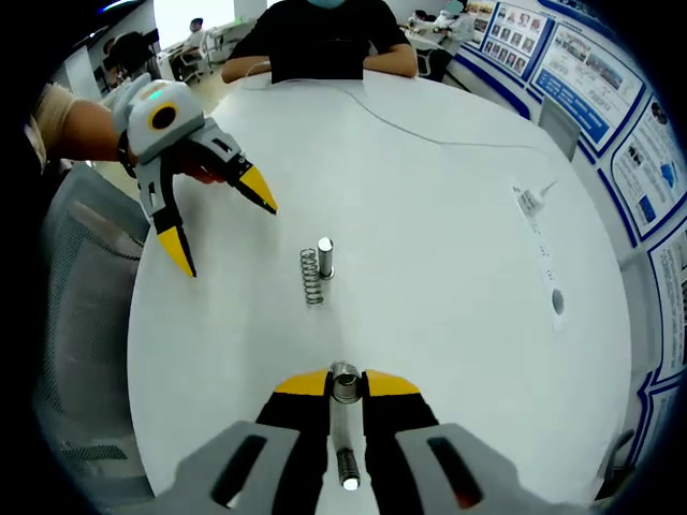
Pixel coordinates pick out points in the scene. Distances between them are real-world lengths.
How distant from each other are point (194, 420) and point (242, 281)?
156mm

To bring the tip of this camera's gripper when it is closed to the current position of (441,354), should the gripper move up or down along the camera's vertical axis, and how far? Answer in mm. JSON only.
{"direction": "down", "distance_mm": 26}

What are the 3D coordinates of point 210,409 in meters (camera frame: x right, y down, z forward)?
(-0.130, 0.136, 0.153)

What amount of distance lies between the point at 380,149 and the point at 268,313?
0.884ft

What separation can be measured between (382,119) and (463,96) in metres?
0.407

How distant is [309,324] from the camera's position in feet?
0.650

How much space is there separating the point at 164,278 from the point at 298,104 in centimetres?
37.3

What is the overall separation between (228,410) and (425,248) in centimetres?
26.3

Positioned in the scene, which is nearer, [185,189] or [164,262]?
[164,262]

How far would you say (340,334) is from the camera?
0.648 feet

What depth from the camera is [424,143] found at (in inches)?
12.75

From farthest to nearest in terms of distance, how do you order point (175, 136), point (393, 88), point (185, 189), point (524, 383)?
point (393, 88) > point (185, 189) > point (524, 383) > point (175, 136)

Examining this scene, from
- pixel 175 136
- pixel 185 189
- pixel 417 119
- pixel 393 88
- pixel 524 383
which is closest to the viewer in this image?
pixel 175 136

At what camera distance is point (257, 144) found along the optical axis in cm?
28.9

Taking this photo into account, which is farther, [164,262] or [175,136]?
[164,262]

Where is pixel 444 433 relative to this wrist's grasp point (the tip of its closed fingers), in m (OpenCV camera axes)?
(0.024, -0.012, -0.077)

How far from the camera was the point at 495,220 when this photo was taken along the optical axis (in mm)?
274

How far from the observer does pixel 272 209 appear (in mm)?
189

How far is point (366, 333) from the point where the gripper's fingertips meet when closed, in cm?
7.6

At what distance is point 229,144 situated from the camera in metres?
0.170

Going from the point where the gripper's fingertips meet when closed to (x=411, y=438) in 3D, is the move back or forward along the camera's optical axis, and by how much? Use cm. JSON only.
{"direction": "back", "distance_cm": 7.6}

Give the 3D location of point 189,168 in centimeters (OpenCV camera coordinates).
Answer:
(-17.7, -10.7, 19.0)

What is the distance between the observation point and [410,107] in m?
0.378

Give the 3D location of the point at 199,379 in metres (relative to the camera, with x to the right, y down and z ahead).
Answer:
(-0.143, 0.110, 0.163)

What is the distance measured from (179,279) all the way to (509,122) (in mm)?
863

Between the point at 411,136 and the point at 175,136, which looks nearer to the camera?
the point at 175,136

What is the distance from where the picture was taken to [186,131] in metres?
0.143
